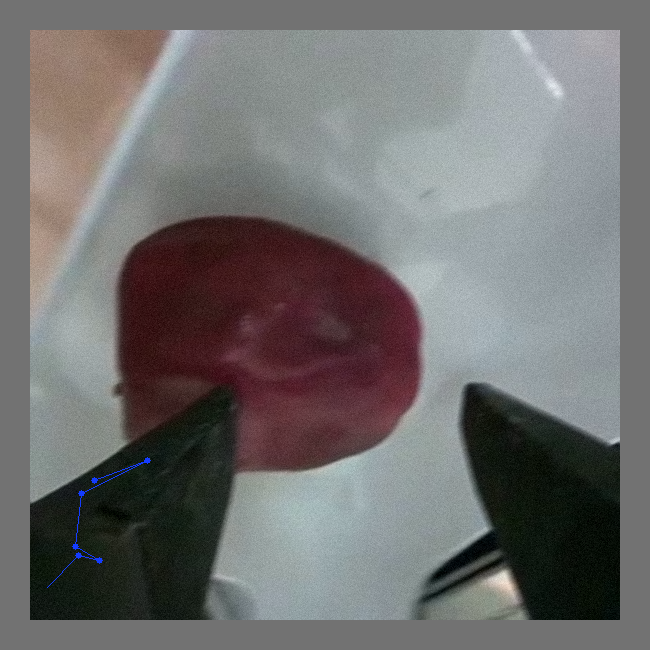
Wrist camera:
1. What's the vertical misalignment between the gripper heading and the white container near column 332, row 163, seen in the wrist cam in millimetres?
It's 45 millimeters up.
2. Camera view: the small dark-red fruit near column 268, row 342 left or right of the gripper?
Confirmed: left.
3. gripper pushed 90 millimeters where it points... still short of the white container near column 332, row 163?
No.
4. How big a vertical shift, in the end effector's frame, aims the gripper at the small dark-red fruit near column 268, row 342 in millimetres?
Go 10 millimeters up.
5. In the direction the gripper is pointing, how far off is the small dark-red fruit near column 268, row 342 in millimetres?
Estimated 13 millimeters.
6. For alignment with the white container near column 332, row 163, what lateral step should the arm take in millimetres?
Roughly 5 millimeters left for the white container near column 332, row 163.
